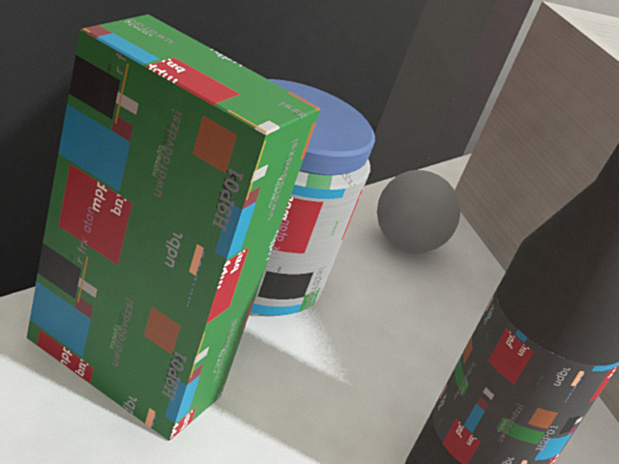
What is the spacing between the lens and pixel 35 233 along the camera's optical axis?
0.94m

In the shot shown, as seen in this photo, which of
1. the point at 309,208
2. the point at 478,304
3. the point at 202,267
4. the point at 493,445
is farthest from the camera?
the point at 478,304

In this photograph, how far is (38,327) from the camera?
1.389 ft

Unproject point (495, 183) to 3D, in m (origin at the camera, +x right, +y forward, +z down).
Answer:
(0.139, 0.649, -0.036)

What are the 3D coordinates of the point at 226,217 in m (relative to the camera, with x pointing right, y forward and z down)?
(-0.032, 0.341, -0.006)

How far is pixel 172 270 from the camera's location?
0.37 m

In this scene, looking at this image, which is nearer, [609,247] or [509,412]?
[609,247]

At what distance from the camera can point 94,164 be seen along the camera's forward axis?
36.7cm

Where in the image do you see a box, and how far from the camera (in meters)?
[162, 217], 0.358 meters

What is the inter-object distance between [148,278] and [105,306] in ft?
0.11

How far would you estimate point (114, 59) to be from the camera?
342 mm

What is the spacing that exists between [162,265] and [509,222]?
13.24 inches

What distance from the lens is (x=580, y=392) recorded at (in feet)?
1.19

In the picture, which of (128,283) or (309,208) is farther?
(309,208)

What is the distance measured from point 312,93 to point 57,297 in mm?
188

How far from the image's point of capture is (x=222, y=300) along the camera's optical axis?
36.9 cm

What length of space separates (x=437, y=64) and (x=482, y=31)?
0.76 meters

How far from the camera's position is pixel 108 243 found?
0.38 meters
